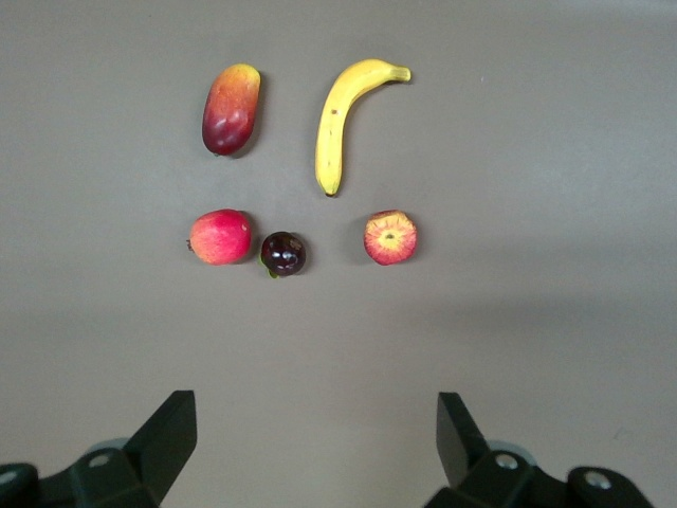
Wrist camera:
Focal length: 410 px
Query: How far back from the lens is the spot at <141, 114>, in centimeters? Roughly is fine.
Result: 58 centimeters
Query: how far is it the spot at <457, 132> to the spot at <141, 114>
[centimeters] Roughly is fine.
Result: 45 centimeters
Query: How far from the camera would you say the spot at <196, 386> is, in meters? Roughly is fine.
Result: 0.62 meters
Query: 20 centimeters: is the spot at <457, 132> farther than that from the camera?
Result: yes
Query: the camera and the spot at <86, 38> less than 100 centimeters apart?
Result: yes
